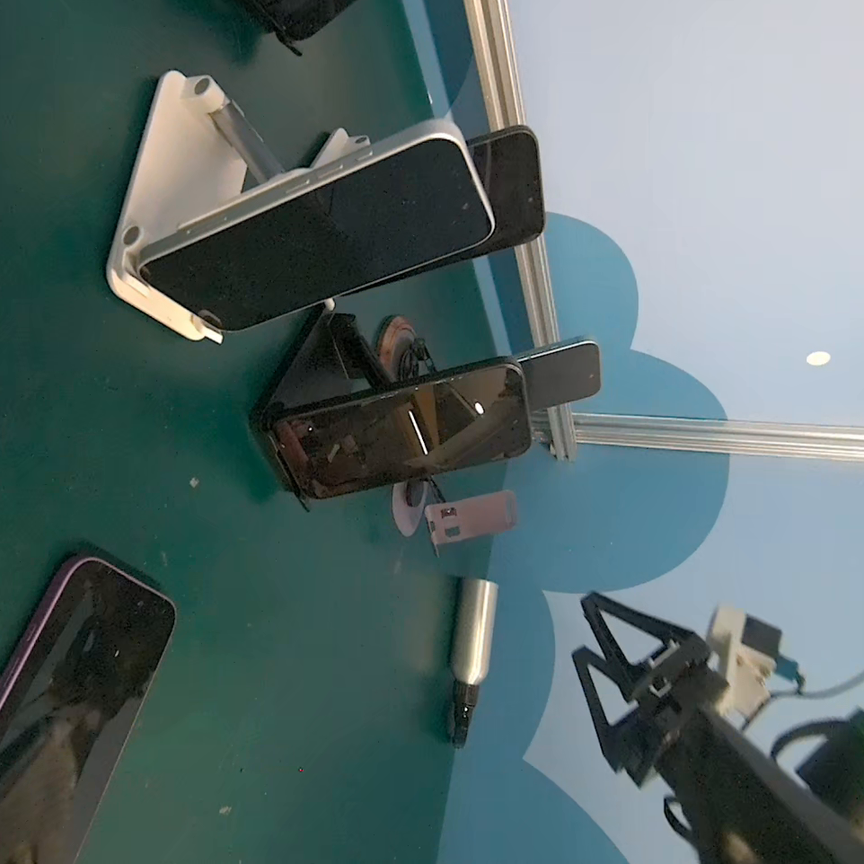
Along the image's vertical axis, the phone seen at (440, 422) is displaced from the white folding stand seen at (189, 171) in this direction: down.
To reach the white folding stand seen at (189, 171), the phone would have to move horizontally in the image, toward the left.
